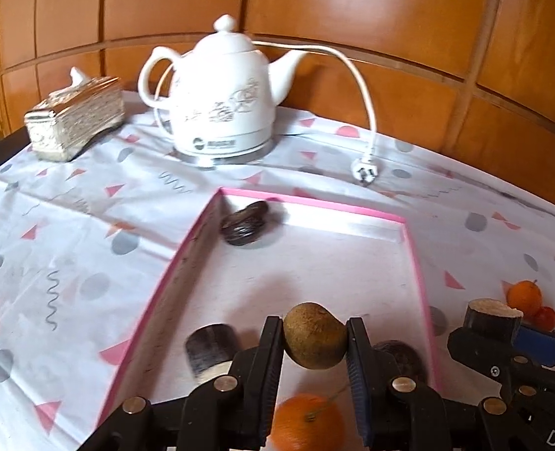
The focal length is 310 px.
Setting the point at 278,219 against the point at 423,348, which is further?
the point at 278,219

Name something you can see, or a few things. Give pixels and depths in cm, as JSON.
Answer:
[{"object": "white kettle", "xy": [225, 98], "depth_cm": 34.2}, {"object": "gold tissue box", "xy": [74, 121], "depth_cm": 39.6}, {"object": "brown kiwi-like fruit", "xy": [315, 341], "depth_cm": 10.2}, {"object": "dark wrinkled date-like fruit", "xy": [245, 224], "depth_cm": 25.2}, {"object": "shallow pink-rimmed tray", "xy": [413, 257], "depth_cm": 23.6}, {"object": "orange", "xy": [309, 427], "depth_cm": 12.4}]

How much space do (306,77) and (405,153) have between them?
203 millimetres

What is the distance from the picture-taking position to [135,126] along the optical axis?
49.6cm

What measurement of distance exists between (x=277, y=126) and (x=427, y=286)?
34.3cm

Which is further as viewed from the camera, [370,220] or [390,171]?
[390,171]

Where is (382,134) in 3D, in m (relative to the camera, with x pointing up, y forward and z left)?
(0.155, 0.471, -0.172)

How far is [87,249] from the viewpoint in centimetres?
26.0

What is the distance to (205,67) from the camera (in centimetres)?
33.1

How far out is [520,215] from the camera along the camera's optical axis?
0.37 meters

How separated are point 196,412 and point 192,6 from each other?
60.6 cm

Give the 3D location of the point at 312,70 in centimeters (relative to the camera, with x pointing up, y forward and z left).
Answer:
(25.4, 45.0, -5.0)

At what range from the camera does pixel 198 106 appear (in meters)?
0.35

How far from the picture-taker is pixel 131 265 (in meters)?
0.25

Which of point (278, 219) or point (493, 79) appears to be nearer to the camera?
point (278, 219)

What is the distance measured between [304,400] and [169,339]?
0.10 m

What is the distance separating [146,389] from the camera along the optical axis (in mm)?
162

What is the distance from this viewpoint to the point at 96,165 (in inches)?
15.55
